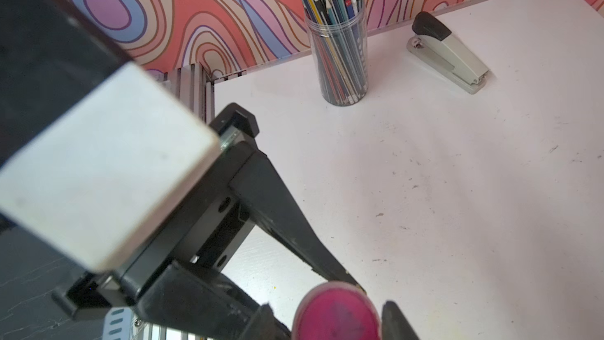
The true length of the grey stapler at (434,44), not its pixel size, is 0.15 metres.
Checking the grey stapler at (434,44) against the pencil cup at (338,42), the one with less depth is the pencil cup.
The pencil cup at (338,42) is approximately 0.08 metres in width.
